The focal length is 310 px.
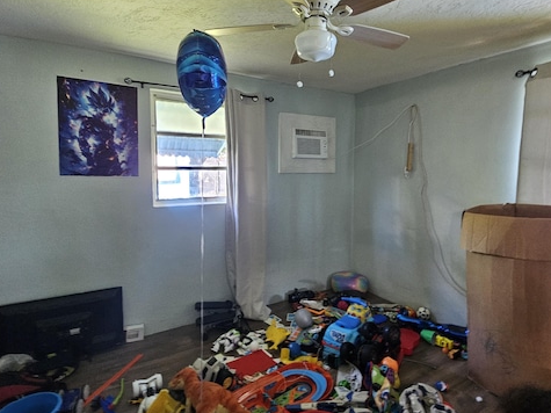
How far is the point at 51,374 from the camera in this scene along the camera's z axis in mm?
2084

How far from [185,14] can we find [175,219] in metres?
1.55

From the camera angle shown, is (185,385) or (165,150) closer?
(185,385)

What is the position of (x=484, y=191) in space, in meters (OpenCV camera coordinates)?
(1.64, -0.12, 2.36)

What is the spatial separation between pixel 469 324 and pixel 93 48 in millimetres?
3131

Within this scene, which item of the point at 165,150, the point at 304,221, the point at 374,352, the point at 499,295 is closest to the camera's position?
the point at 499,295

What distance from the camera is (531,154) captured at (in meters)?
1.96

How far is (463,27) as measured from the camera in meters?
1.76

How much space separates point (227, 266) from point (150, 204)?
0.87m

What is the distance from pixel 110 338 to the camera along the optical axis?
94.5 inches

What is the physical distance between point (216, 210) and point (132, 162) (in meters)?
0.78

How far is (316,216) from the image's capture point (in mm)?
3354

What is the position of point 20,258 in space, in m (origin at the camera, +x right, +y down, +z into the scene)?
(-1.71, 0.34, 2.18)

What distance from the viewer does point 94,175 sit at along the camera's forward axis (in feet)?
7.67

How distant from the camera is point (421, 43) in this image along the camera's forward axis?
79.0 inches

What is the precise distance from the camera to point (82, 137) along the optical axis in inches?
89.4

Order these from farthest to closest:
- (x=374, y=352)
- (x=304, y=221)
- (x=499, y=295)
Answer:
(x=304, y=221), (x=374, y=352), (x=499, y=295)

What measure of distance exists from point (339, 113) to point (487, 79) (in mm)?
1433

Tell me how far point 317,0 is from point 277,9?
0.53 metres

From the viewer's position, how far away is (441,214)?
2664 mm

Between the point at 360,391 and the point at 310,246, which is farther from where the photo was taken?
the point at 310,246

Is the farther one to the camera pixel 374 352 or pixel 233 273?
pixel 233 273

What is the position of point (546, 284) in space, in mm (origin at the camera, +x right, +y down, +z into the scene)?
(1387, 396, 1540)
